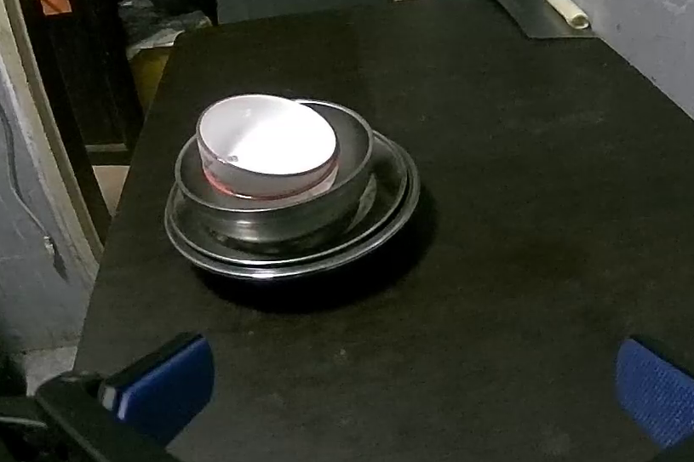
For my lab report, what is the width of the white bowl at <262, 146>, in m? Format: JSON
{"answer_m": 0.084}

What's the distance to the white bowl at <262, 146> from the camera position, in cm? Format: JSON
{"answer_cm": 37.3}

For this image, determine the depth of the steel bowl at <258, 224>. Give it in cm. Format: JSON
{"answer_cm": 35.3}

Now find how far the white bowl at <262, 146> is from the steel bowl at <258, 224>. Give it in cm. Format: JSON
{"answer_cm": 5.0}

